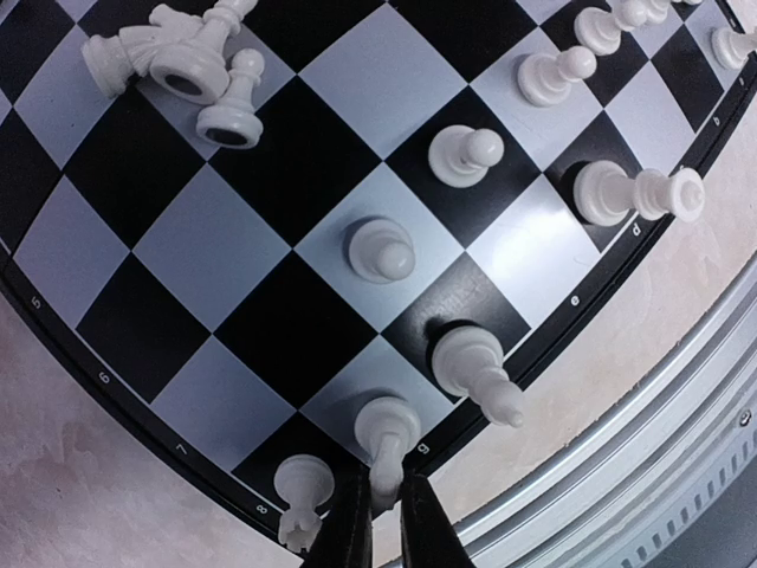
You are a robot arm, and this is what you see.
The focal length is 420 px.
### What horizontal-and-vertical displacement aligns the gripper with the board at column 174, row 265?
Move 5.5 cm left and 4.8 cm up.

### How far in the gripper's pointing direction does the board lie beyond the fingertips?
That'd be 3.0 cm.

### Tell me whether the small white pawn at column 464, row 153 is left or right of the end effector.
Right, no doubt.

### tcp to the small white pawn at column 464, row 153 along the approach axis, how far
I'd say 2.7 cm.

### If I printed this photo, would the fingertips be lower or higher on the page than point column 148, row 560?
The fingertips are higher in the photo.

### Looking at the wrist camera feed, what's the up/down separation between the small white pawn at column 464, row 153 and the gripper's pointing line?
Should be 7.5 cm up.

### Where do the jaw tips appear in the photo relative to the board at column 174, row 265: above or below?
In the photo, the jaw tips are below the board at column 174, row 265.

